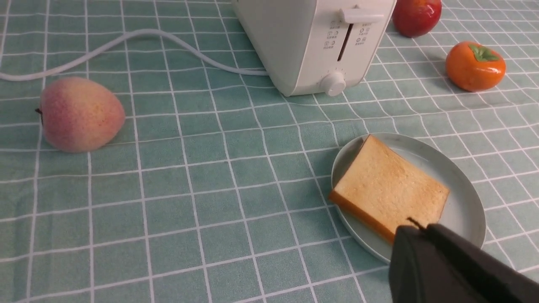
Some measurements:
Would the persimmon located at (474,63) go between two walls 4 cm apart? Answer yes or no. no
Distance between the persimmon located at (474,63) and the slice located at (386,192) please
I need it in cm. 31.0 cm
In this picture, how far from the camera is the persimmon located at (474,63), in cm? 56.7 cm
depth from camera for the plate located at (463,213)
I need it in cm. 42.0 cm
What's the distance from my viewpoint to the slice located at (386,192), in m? 0.387 m
